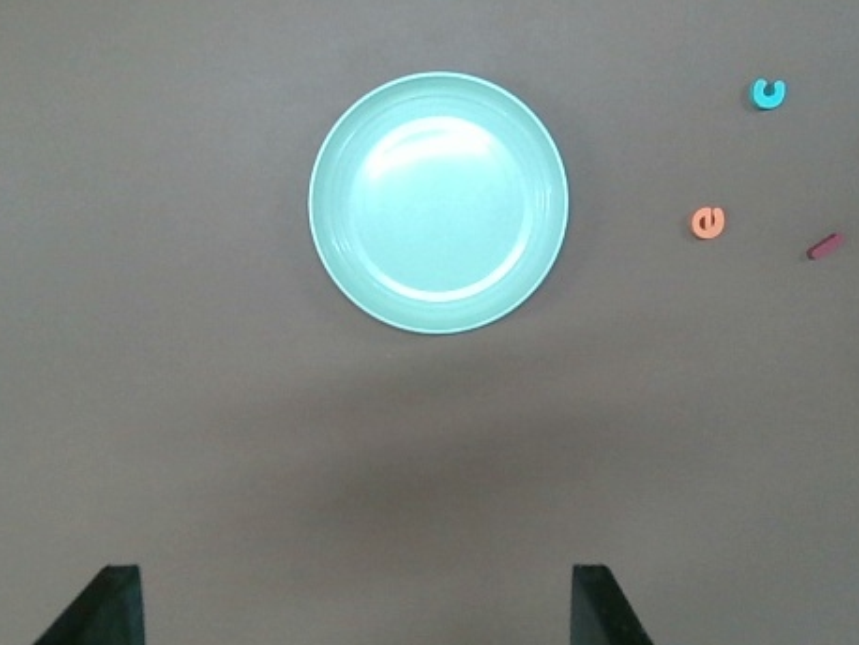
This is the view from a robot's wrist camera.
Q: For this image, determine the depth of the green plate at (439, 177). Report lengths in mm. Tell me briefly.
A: Close to 567 mm.
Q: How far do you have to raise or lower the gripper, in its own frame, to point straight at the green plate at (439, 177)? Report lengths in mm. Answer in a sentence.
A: It's 127 mm up.
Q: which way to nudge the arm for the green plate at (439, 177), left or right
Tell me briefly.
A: Right, as far as I can tell.
